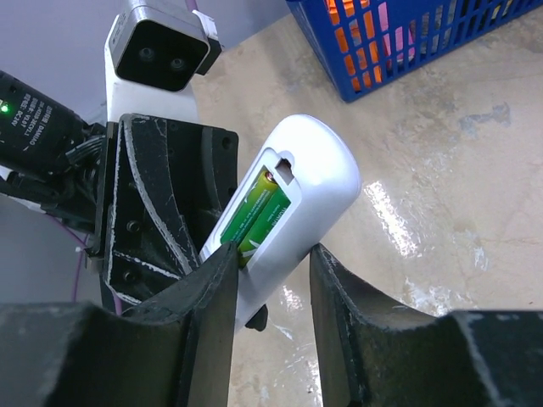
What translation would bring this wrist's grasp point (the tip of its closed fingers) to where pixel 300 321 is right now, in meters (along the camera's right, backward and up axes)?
(0.027, -0.235, -0.112)

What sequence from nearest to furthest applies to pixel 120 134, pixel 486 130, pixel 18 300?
pixel 120 134
pixel 486 130
pixel 18 300

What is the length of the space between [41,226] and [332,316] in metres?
0.663

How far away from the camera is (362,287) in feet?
0.302

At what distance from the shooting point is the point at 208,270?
0.107 meters

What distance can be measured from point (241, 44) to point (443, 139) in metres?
0.385

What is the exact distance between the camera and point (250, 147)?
0.498 meters

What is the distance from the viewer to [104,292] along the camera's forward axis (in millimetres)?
478

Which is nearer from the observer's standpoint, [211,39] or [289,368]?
[211,39]

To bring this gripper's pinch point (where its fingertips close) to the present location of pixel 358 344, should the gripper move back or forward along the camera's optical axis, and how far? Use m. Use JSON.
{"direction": "back", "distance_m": 0.080}

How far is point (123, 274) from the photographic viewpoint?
7.36 inches

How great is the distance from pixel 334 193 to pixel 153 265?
109 millimetres

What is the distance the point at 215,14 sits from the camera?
21.77 inches

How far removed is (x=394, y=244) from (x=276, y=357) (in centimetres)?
18.6

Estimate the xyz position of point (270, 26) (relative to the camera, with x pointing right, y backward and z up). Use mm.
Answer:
(-14, -579, 318)

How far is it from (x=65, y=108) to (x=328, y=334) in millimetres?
233

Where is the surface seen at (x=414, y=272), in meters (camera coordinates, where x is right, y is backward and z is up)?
(0.148, -0.361, -0.069)

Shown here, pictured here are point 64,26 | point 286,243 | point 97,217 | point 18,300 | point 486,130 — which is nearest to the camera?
point 286,243

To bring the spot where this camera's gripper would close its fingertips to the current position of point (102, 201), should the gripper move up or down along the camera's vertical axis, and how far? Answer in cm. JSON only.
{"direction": "up", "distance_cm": 2.2}

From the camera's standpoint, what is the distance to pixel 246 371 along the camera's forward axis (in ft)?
1.262

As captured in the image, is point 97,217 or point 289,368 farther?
point 289,368

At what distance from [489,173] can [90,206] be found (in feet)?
1.340

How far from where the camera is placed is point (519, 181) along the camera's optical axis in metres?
0.356

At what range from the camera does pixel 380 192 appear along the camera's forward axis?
0.405 meters

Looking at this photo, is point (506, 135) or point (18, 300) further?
point (18, 300)

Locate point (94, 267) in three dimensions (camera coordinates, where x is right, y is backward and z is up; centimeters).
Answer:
(-10.6, -19.0, -3.4)

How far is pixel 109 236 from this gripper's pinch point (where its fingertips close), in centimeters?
9.9
